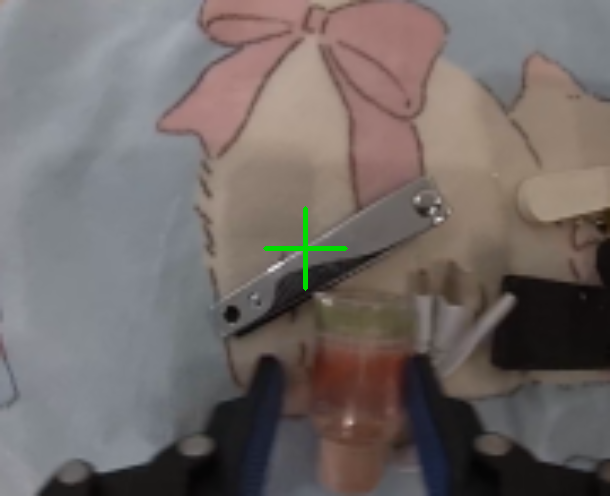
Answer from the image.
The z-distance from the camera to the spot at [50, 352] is 11.6 centimeters.
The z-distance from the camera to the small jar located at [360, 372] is 10.9 centimeters.
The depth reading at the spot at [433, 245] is 13.1 centimeters.
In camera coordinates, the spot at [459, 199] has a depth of 13.2 centimeters.
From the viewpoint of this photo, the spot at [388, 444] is 11.3 centimeters away.
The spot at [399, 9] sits 13.2 centimeters from the camera.
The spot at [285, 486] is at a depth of 12.3 centimeters.
